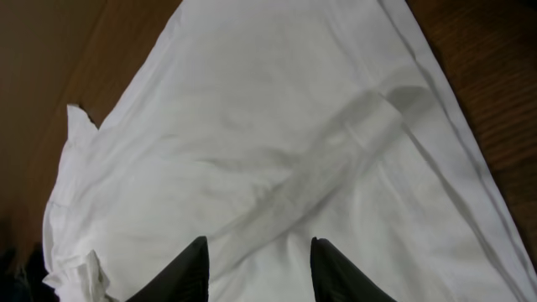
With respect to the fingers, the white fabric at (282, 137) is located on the right.
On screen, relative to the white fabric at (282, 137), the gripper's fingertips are lower.
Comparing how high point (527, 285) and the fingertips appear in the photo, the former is lower.
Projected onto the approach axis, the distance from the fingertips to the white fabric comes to 4.6 inches.
